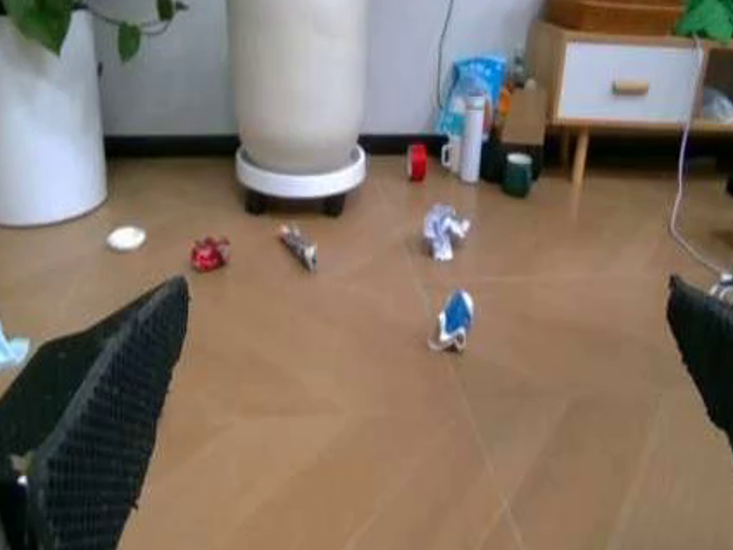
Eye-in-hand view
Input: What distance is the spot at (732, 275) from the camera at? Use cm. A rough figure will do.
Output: I'd say 132 centimeters.
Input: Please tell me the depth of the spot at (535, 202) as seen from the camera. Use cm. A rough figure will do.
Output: It's roughly 178 centimeters from the lens.
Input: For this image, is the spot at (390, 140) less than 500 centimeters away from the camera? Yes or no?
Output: Yes.
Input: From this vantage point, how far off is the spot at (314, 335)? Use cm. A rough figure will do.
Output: Its depth is about 115 centimeters.
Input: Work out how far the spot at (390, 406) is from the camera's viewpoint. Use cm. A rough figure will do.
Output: The depth is 99 centimeters.
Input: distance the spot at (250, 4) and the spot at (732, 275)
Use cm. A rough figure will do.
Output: Just about 129 centimeters.
